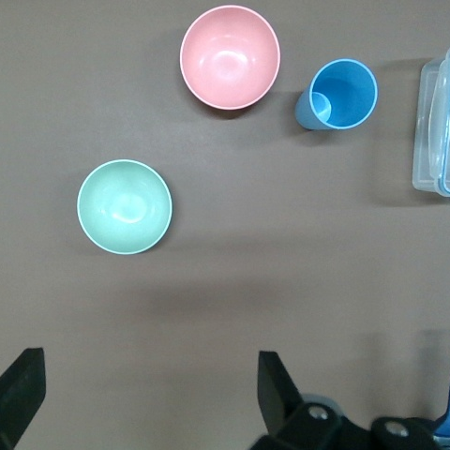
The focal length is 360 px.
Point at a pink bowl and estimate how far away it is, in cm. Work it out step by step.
Location: (229, 56)
Opposite edges: (179, 57), (280, 57)
Size in pixels = 280 − 179 = 101 px
Real size ≈ 13.8 cm
Distance = focal length × real size ÷ size in pixels = 360 × 13.8 ÷ 101 = 49.2 cm
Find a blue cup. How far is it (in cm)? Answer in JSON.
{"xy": [336, 95], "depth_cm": 51.8}
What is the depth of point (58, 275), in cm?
58.4
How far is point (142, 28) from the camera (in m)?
0.54
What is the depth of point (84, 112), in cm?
55.3
